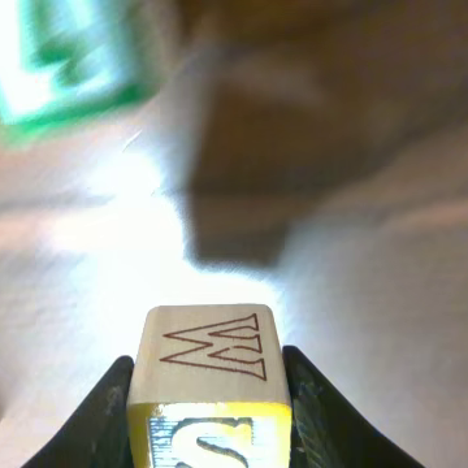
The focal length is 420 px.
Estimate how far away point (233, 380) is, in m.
0.08
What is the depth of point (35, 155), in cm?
11.7
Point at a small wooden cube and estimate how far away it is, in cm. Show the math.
Pixel: (208, 404)
Endpoints: (131, 386), (286, 386)
Span in the image = 286 - 131 = 155 px
Physical span ≈ 2.9 cm
Depth = focal length * physical span / span in the image = 420 * 2.9 / 155 = 7.9 cm
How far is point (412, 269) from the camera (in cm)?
12.2
